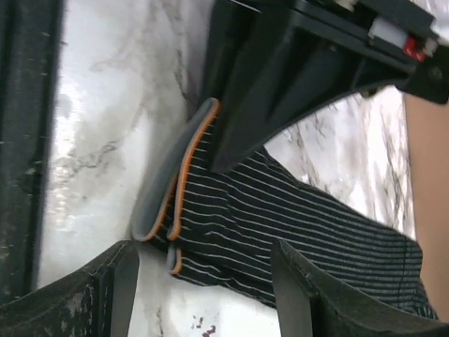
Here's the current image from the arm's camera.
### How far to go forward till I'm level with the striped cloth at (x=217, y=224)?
About 3.8 cm

